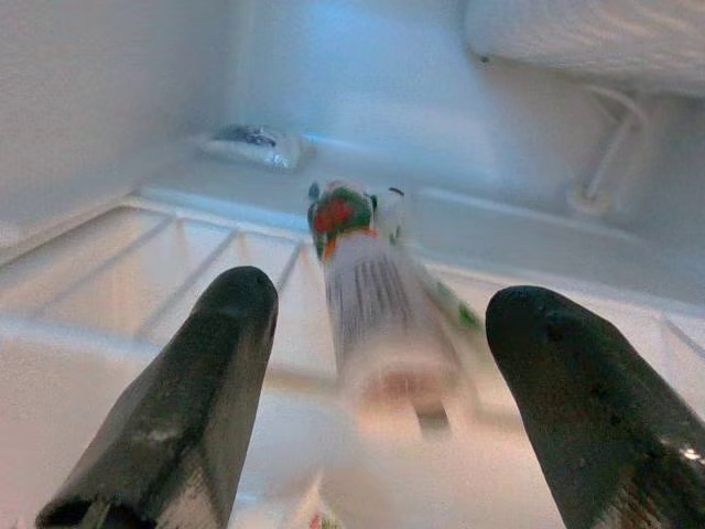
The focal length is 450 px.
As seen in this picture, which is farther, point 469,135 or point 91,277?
point 469,135

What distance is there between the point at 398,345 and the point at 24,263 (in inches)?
4.98

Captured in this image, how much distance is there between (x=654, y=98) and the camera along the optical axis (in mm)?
292

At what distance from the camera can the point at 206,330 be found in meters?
0.071

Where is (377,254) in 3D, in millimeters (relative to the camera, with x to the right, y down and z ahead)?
(8, -2, 139)

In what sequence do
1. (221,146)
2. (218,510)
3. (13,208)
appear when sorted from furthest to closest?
(221,146)
(13,208)
(218,510)

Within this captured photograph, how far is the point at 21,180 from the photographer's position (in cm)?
14.7

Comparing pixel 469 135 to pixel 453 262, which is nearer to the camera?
pixel 453 262

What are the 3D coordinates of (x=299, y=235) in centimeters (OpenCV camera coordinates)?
(-2.4, -1.1, 20.0)

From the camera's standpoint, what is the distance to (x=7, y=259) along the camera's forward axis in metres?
0.140

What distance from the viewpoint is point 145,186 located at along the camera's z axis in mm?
211

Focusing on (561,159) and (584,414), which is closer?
(584,414)

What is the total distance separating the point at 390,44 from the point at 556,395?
0.889 feet

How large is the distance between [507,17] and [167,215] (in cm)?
18.5

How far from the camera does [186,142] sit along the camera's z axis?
10.18 inches

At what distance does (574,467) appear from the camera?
7.1cm

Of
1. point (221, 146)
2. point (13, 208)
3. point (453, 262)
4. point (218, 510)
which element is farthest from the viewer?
point (221, 146)

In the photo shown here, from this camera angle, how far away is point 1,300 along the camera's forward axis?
0.126 meters

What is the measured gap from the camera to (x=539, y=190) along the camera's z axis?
1.063ft

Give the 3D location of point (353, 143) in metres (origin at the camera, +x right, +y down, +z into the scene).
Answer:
(0.001, -0.082, 0.314)

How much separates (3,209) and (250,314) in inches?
4.50

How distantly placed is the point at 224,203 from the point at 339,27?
154 mm
